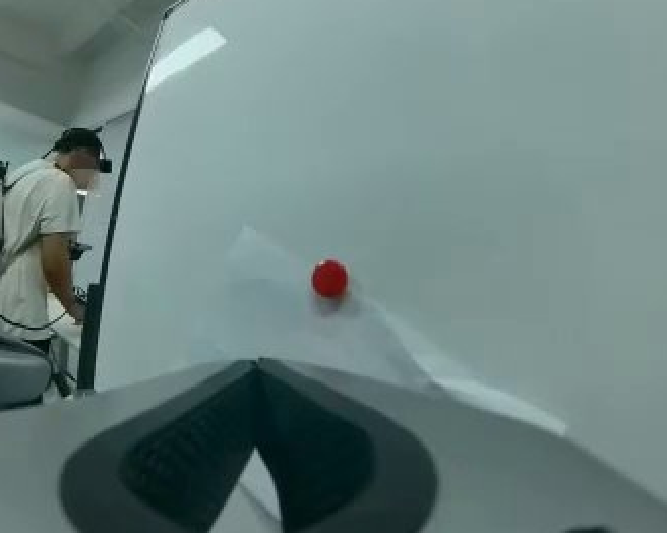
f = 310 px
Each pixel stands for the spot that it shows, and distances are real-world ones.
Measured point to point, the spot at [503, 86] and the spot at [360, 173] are 13.0 cm apart.
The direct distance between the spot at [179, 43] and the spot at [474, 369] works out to 58.1 cm.
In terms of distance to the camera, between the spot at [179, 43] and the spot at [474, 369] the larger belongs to the spot at [179, 43].
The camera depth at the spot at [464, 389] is 19.7 cm.
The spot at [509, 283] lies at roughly 19.7 cm from the camera.
